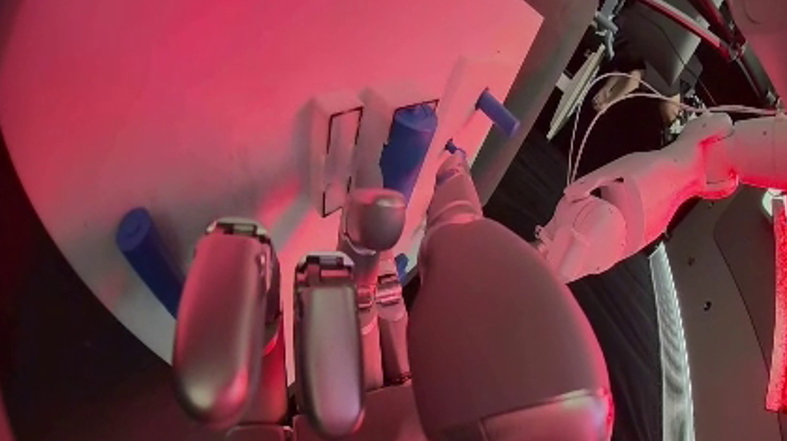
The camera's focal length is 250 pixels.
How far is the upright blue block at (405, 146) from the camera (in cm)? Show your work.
True size ~ 2.3 cm
Endpoints: (387, 140), (426, 153)
Apparent size = sqrt((426 - 387)**2 + (153 - 140)**2) = 41 px
Distance = focal length * true size / apparent size = 250 * 2.3 / 41 = 14.0 cm
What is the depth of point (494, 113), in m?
0.218
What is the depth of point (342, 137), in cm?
11.5
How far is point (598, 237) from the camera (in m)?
0.278
